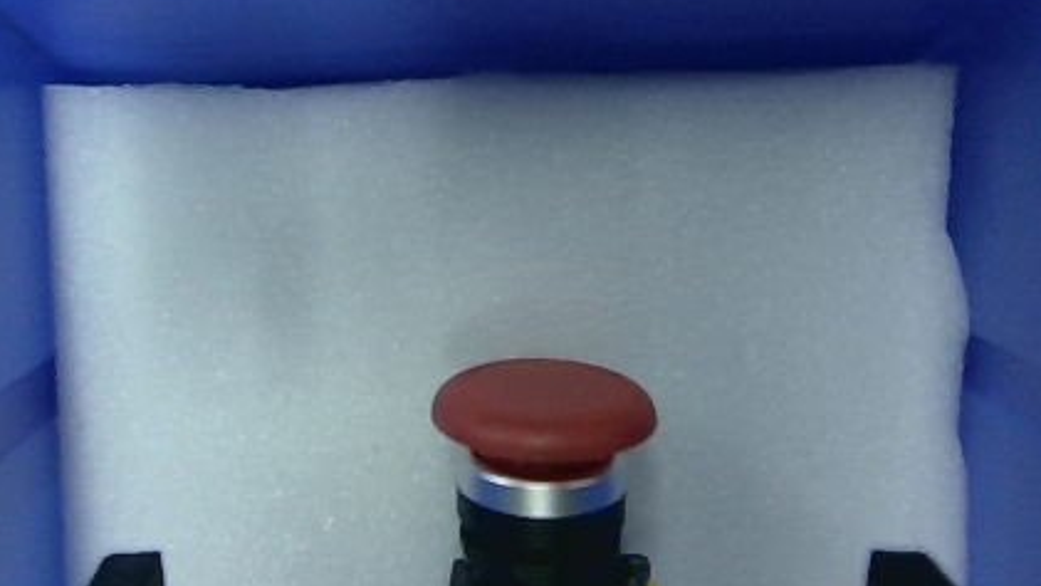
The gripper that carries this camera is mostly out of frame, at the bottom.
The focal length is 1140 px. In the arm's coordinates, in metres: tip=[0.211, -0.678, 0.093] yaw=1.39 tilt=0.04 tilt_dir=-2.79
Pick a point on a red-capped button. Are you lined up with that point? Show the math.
Red-capped button: pixel (537, 416)
Where the gripper would land: (514, 486)
Gap right in the image ≈ 0.005 m
Gap up in the image ≈ 0.012 m
Image right, in the arm's axes = (cos(yaw), sin(yaw)) = (cos(1.39), sin(1.39)) = (0.180, 0.984)
Image up, in the arm's axes = (-sin(yaw), cos(yaw)) = (-0.984, 0.180)
Move = gap right * image right + gap up * image up = 0.005 * (0.180, 0.984) + 0.012 * (-0.984, 0.180) = (-0.011, 0.007) m
Target = tip + move = (0.211, -0.678) + (-0.011, 0.007) = (0.200, -0.671) m
Length of the move = sqrt((-0.011)^2 + 0.007^2) = 0.013 m
Lined up (within 0.02 m)? 0.013 < 0.02, so yes
